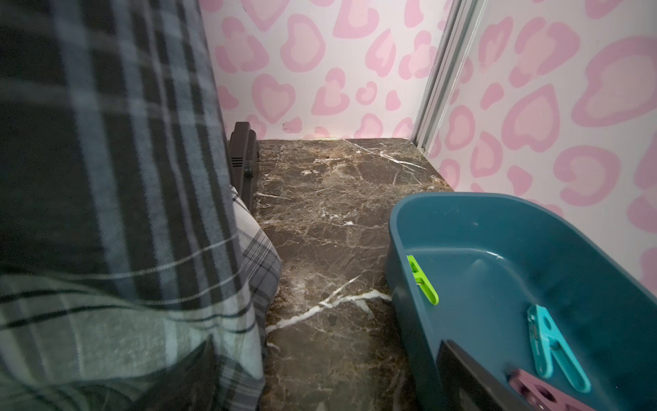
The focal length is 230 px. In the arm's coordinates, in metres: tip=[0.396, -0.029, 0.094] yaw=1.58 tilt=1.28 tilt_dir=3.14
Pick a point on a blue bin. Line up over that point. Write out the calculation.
Blue bin: at (503, 257)
Spot straight below the gripper: (320, 388)
Gap right in the image ≈ 0.188 m
Gap up in the image ≈ 0.107 m
Image right, in the arm's axes = (cos(yaw), sin(yaw)) = (cos(1.58), sin(1.58)) = (-0.009, 1.000)
Image up, in the arm's axes = (-sin(yaw), cos(yaw)) = (-1.000, -0.009)
Move = gap right · image right + gap up · image up = 0.188 · (-0.009, 1.000) + 0.107 · (-1.000, -0.009) = (-0.109, 0.187) m
Goal = tip + move = (0.396, -0.029) + (-0.109, 0.187) = (0.287, 0.158) m
Distance to move = √((-0.109)² + 0.187²) = 0.216 m
Already lined up (within 0.02 m)? 0.216 ≥ 0.02, so no
